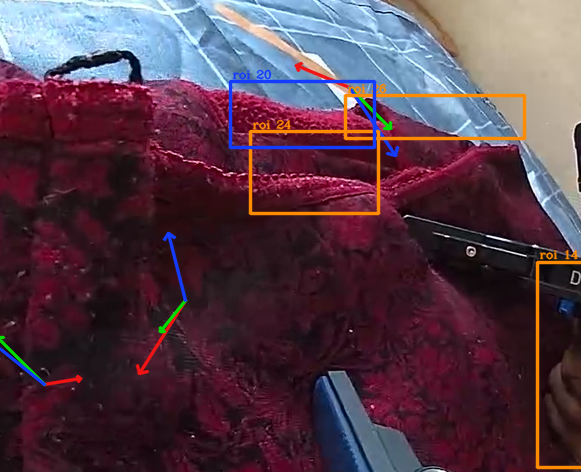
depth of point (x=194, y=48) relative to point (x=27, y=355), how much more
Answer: 226 mm
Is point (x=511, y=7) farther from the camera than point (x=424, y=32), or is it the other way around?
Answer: Point (x=511, y=7)
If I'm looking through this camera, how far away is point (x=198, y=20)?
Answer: 311 mm
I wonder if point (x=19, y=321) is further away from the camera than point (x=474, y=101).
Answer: No
